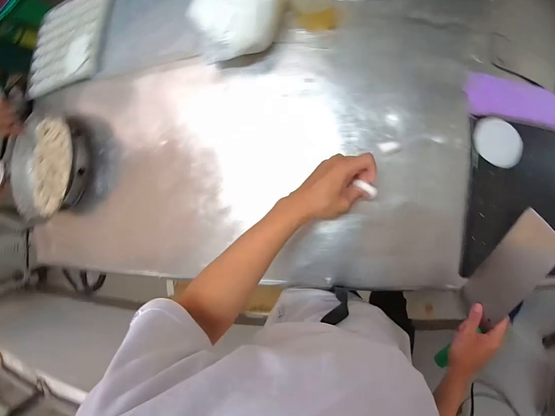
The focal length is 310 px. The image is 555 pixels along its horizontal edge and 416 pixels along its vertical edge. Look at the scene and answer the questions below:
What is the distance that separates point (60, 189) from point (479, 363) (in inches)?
36.82

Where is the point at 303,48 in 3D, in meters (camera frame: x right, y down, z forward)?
(0.045, -0.309, 0.545)

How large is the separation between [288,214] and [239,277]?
110 millimetres

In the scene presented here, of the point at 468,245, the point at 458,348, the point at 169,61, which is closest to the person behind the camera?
the point at 458,348

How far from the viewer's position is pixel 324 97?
0.547 m

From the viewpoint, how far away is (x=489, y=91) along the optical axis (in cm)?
46.6

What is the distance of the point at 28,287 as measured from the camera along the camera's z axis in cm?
152.8

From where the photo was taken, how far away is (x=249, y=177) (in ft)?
1.946

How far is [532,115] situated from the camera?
17.37 inches

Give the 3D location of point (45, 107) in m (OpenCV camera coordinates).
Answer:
(-0.649, -0.298, 0.663)

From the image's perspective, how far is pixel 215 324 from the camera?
384 mm

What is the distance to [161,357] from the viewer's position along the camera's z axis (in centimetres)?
22.3

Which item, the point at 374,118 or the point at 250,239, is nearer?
the point at 250,239

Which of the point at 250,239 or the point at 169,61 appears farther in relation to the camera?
the point at 169,61

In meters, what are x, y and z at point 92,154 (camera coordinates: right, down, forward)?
(-0.451, -0.139, 0.661)

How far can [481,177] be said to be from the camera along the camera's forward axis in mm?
474

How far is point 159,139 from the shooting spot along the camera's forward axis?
0.617 metres

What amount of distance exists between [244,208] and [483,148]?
46.3 centimetres

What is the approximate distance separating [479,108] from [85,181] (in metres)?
0.879

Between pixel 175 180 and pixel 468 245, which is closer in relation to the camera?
pixel 468 245

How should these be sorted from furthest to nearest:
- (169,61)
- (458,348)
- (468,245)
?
1. (169,61)
2. (468,245)
3. (458,348)

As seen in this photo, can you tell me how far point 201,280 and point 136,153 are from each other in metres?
0.393

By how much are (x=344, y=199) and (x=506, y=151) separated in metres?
0.330
